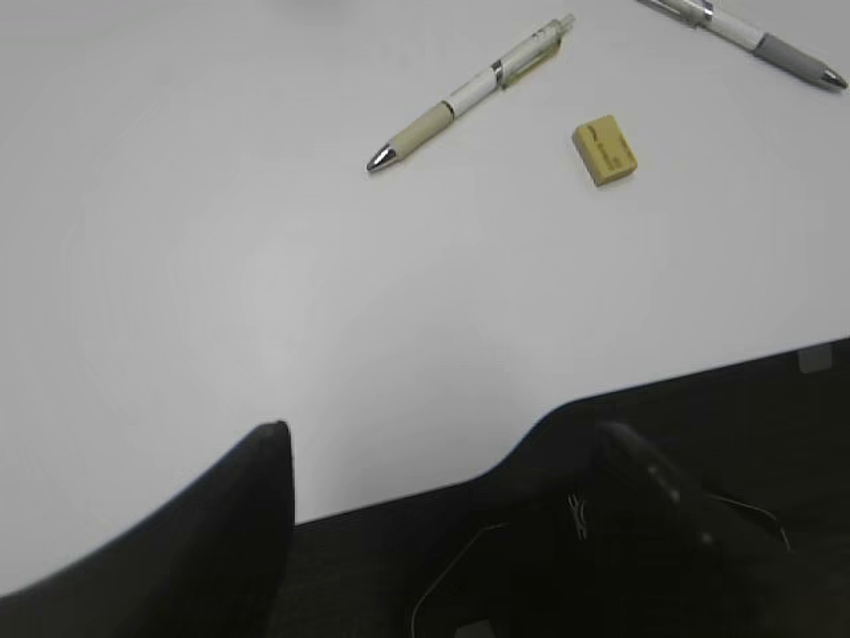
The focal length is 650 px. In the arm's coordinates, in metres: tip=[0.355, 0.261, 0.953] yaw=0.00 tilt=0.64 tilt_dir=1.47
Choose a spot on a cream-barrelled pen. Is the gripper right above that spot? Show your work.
Cream-barrelled pen: pixel (545, 43)
Where the gripper would land: (398, 478)
Gap right in the picture ≈ 0.074 m
Gap up in the picture ≈ 0.229 m
Picture right, in the arm's axes = (cos(yaw), sin(yaw)) = (cos(0.00), sin(0.00)) = (1.000, 0.000)
Picture up, in the arm's axes = (-sin(yaw), cos(yaw)) = (0.000, 1.000)
Move = gap right × picture right + gap up × picture up = 0.074 × (1.000, 0.000) + 0.229 × (0.000, 1.000) = (0.074, 0.229) m
New position = tip + move = (0.355, 0.261) + (0.074, 0.229) = (0.429, 0.490) m
Distance to move = √(0.074² + 0.229²) = 0.241 m
Lined up (within 0.02 m)? 0.241 ≥ 0.02, so no
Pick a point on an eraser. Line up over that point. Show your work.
Eraser: pixel (600, 142)
Where the gripper would land: (398, 478)
Gap right in the picture ≈ 0.100 m
Gap up in the picture ≈ 0.169 m
Picture right, in the arm's axes = (cos(yaw), sin(yaw)) = (cos(0.00), sin(0.00)) = (1.000, 0.000)
Picture up, in the arm's axes = (-sin(yaw), cos(yaw)) = (0.000, 1.000)
Move = gap right × picture right + gap up × picture up = 0.100 × (1.000, 0.000) + 0.169 × (0.000, 1.000) = (0.100, 0.169) m
New position = tip + move = (0.355, 0.261) + (0.100, 0.169) = (0.455, 0.430) m
Distance to move = √(0.100² + 0.169²) = 0.196 m
Lined up before the move (within 0.02 m)? 0.196 ≥ 0.02, so no
